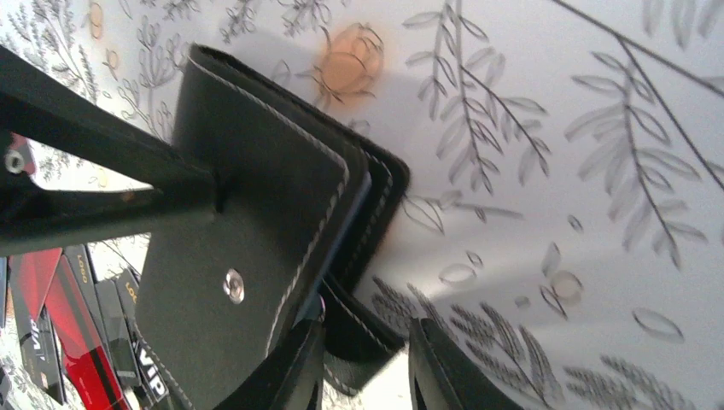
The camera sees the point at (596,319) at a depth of 3.0 inches.
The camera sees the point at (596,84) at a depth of 2.7 inches.
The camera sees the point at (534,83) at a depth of 2.9 inches.
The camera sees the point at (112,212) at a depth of 3.8 inches.
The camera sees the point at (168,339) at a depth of 5.1 inches.
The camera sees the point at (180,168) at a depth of 3.6 inches.
